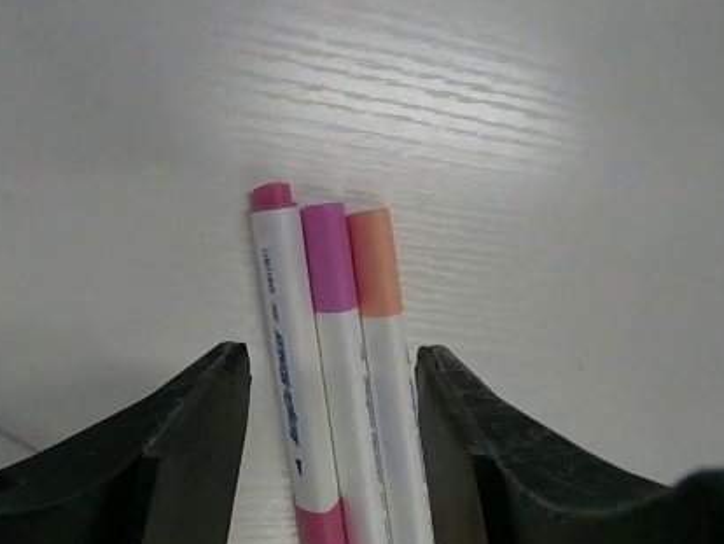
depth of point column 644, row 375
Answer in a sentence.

The camera depth at point column 644, row 375 is 0.230 m.

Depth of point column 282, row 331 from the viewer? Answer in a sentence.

From the viewpoint of this photo, point column 282, row 331 is 0.193 m away.

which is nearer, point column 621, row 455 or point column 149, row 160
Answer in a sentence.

Of point column 621, row 455 and point column 149, row 160, the one in front from the camera's view is point column 149, row 160.

